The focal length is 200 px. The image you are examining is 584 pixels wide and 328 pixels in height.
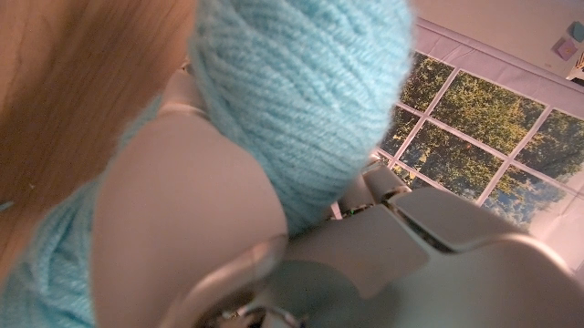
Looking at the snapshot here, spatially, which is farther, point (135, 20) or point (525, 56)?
point (525, 56)

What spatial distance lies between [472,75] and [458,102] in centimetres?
6.8

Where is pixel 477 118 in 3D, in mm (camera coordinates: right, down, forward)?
(465, -113, 497)

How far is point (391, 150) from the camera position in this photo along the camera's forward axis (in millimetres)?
558

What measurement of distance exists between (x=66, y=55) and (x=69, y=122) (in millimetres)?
58

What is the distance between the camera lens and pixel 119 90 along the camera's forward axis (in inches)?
8.40

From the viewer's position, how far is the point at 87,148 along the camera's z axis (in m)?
0.218

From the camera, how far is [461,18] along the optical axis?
55.0 cm

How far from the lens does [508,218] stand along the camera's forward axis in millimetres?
457

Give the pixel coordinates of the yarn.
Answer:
(301, 91)

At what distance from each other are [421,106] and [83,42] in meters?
0.654

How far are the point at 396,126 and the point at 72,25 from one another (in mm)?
621

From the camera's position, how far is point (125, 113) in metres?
0.229

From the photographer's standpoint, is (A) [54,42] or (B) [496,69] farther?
(B) [496,69]

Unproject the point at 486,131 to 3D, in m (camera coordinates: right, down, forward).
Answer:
(0.479, -0.083, 0.488)

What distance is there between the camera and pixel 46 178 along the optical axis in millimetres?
204

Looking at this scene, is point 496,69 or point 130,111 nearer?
point 130,111

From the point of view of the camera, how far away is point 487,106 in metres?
0.494
